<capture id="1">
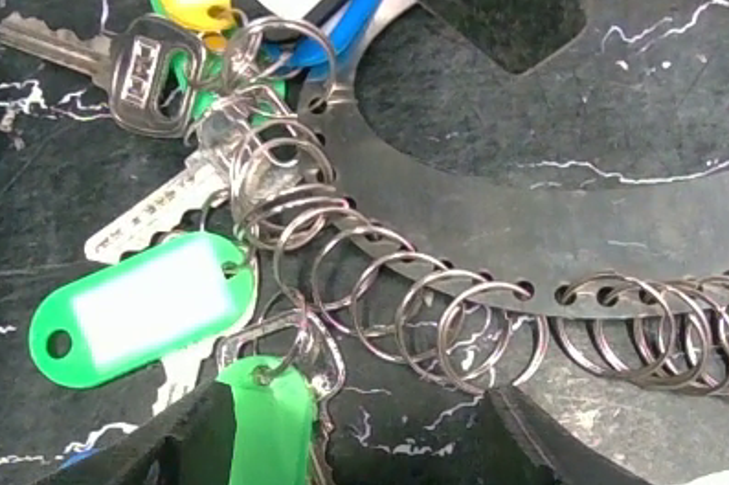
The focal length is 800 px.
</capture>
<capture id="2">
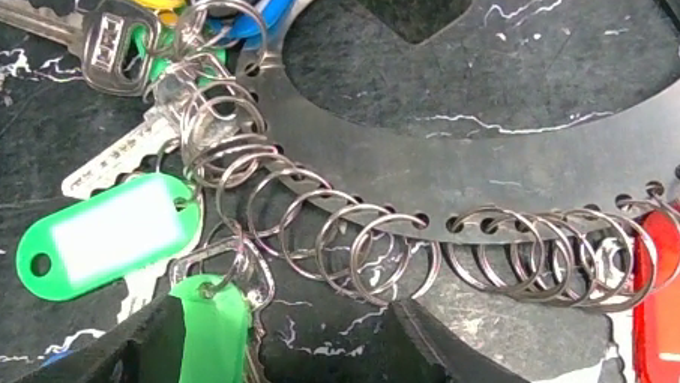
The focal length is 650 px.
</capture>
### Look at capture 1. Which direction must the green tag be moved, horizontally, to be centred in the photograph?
Right.

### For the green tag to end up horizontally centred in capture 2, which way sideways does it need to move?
Right.

